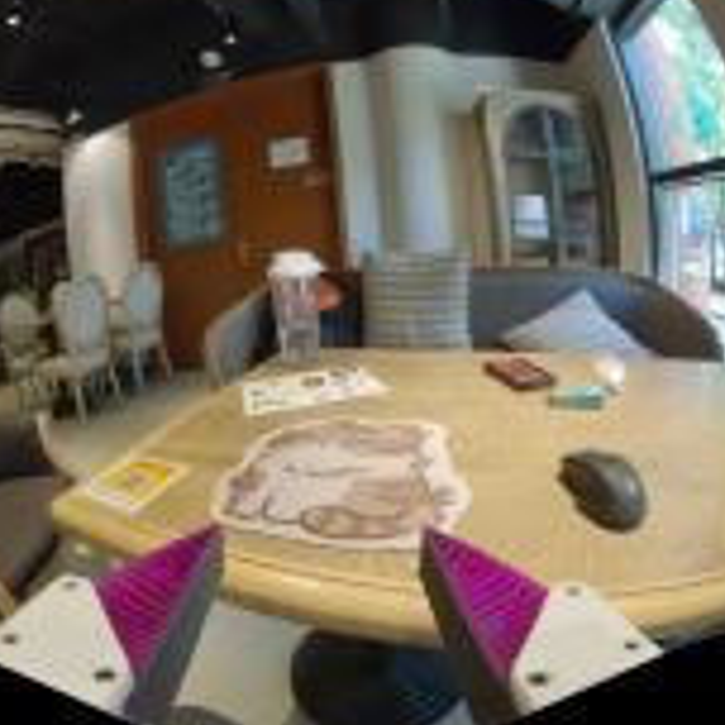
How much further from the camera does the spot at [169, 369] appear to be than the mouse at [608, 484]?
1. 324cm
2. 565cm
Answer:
1
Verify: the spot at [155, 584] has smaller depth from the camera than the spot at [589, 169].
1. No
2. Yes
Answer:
2
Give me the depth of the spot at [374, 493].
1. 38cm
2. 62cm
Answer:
1
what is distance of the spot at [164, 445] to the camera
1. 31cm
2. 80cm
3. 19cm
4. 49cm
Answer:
4
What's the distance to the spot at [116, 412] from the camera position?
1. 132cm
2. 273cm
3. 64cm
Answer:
2
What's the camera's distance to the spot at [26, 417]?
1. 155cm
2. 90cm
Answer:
2
